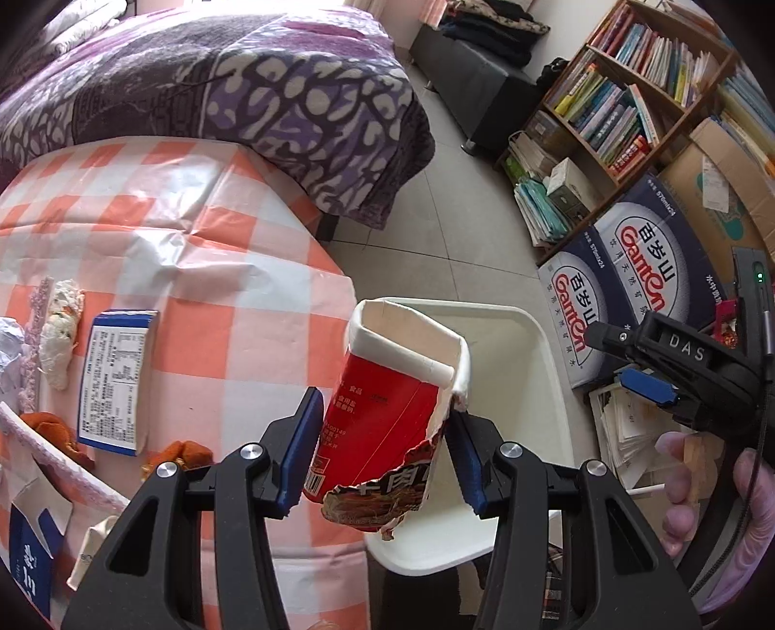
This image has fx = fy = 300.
Operator: Which half of the picture would contain the part of the white bin seen at (515, 384), right or left, after a flip that keeps the top and bottom edges where they are?
Robot: left
Operator: Which direction, left or right, would you tug the white bin seen at (515, 384) to get it nearer the middle of the image?
Robot: left
